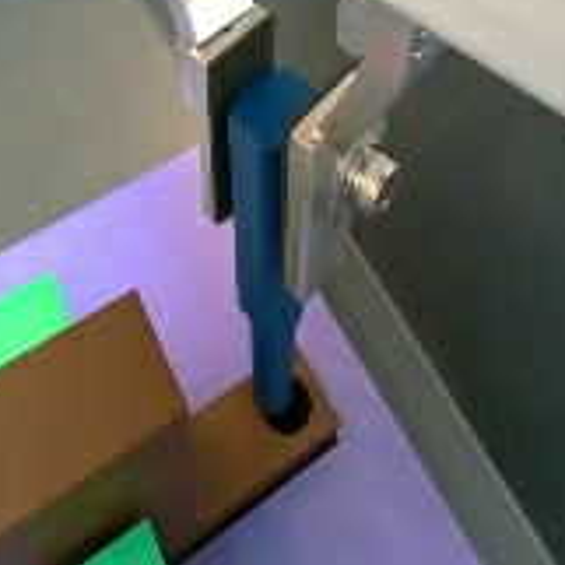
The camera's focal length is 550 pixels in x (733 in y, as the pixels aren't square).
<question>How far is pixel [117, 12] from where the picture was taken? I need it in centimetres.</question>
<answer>It's about 39.6 cm away.</answer>
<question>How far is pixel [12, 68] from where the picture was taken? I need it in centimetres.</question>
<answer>It's about 36.3 cm away.</answer>
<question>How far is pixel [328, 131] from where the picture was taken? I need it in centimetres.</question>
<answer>It's about 11.5 cm away.</answer>
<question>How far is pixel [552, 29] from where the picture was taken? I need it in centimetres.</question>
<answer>It's about 6.7 cm away.</answer>
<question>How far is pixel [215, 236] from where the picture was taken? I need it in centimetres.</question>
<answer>It's about 24.9 cm away.</answer>
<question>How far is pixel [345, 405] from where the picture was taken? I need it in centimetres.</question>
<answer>It's about 21.8 cm away.</answer>
